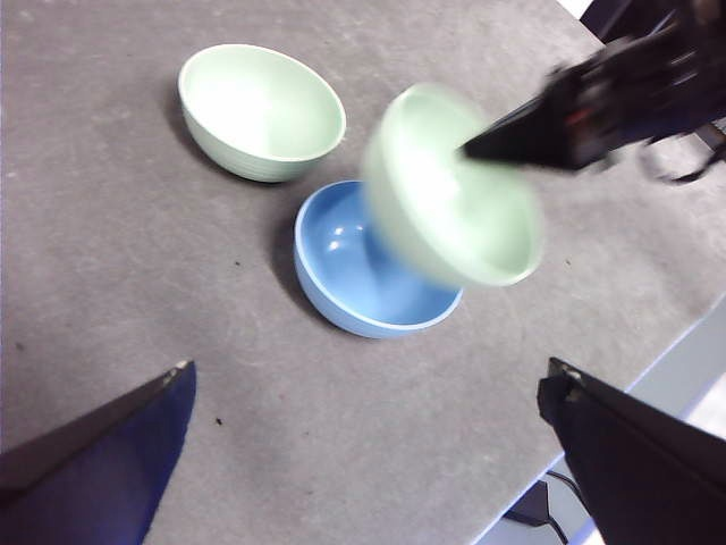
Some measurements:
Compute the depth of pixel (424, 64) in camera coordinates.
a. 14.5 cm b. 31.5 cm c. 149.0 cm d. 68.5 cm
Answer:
d.
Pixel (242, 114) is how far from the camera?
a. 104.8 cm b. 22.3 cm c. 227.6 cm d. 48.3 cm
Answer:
d.
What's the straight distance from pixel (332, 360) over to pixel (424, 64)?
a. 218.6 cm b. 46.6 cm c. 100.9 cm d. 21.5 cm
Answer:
b.
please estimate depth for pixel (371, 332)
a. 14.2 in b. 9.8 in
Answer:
a.
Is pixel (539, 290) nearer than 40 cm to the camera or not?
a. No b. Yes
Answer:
a.
